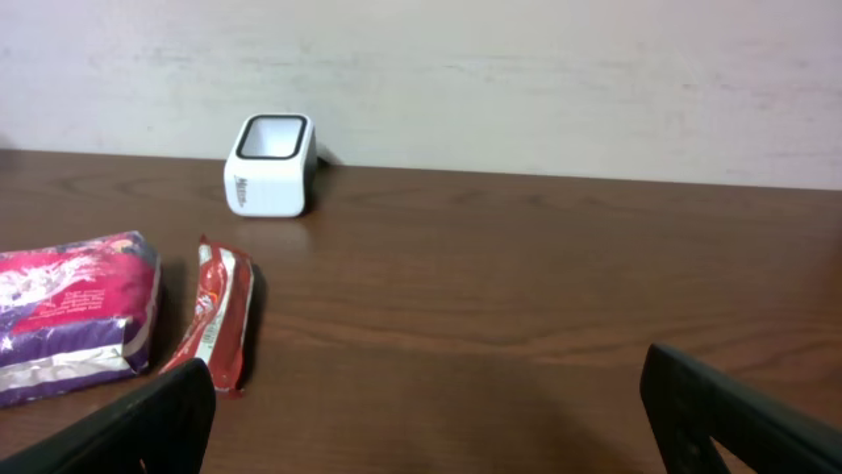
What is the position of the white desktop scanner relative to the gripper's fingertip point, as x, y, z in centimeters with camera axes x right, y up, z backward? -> (-15.9, 11.1, -36.8)
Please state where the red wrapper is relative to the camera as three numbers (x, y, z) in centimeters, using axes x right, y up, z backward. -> (-13.6, -7.2, -28.2)
